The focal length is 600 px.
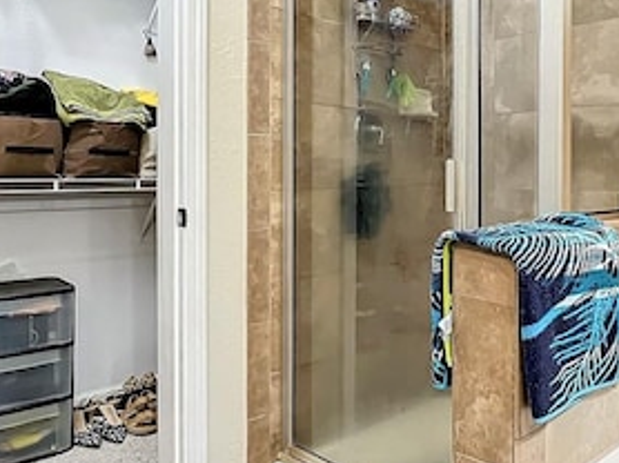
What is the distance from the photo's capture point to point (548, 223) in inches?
41.9

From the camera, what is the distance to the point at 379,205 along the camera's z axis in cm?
188

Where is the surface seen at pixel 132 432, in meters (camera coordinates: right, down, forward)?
(-0.66, 0.80, 2.78)

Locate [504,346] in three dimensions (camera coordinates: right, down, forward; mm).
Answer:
(307, 180, 918)

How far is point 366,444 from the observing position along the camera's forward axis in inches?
75.9

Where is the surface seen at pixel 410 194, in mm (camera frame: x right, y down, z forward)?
(305, -110, 1754)

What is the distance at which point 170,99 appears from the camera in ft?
6.11

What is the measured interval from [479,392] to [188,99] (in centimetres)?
125

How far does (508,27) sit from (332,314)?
1.09m

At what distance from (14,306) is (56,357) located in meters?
0.25

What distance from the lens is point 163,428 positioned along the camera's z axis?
2.00 m

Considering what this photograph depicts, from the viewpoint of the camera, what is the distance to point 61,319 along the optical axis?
8.66 feet

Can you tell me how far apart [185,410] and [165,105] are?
0.88 m

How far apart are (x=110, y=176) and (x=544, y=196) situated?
197cm

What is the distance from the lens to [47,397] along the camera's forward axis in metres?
2.62

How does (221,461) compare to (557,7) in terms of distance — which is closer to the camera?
(557,7)

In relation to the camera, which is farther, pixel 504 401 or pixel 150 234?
pixel 150 234

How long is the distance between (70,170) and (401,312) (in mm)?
1543

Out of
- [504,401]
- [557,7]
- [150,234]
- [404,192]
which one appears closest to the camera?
[504,401]

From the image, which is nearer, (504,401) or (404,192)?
(504,401)

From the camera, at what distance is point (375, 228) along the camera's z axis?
1.91 meters

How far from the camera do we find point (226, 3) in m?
1.89

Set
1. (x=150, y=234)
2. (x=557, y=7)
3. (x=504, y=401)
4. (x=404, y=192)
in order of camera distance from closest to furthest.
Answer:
(x=504, y=401), (x=557, y=7), (x=404, y=192), (x=150, y=234)
